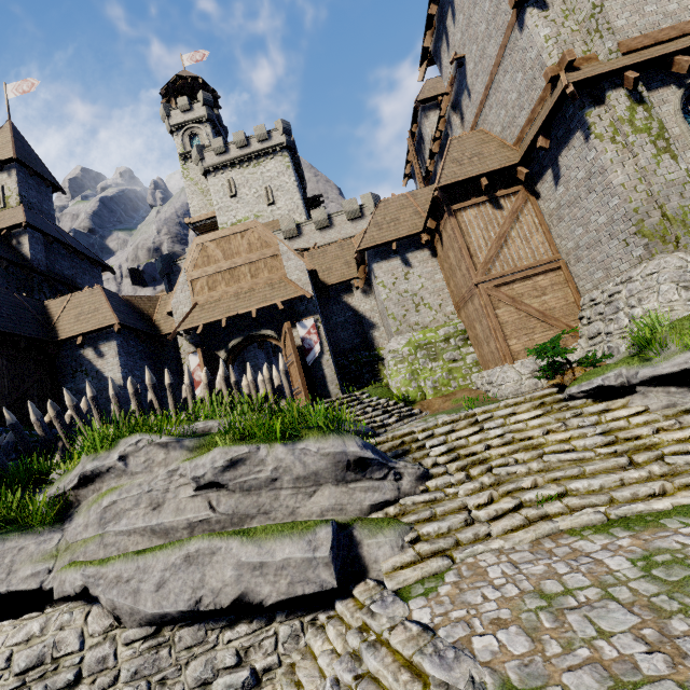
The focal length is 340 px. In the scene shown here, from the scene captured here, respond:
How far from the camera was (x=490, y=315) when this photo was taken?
1155 centimetres

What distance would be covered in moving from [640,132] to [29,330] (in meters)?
22.4

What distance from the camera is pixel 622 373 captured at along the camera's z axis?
801cm

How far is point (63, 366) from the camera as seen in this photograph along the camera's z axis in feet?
51.2

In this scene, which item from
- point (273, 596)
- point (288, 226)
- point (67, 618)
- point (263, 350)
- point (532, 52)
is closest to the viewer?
point (273, 596)

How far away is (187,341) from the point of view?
50.3 ft

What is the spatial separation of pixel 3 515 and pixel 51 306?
14.4m

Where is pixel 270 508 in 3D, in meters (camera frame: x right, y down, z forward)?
(-1.45, 3.16, 6.68)

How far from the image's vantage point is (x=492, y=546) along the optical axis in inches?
235

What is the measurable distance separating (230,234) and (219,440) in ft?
39.4

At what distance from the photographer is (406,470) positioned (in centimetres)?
745

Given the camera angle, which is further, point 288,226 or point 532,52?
point 288,226

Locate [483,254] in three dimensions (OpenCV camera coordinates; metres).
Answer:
(4.82, -3.13, 11.99)

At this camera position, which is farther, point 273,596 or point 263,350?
point 263,350

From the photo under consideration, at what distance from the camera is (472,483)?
7246 mm

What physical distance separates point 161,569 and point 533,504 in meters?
6.72

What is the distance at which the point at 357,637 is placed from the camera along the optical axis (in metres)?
4.88

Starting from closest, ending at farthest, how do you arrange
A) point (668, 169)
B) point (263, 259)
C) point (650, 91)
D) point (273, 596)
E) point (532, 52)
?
1. point (273, 596)
2. point (668, 169)
3. point (650, 91)
4. point (532, 52)
5. point (263, 259)

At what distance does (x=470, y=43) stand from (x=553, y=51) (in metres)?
5.07

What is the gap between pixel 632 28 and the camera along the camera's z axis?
9.72 m

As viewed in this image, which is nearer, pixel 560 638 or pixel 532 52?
pixel 560 638

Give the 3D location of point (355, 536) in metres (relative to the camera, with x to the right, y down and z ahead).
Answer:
(0.19, 3.53, 6.37)

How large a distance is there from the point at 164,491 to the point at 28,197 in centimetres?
3036
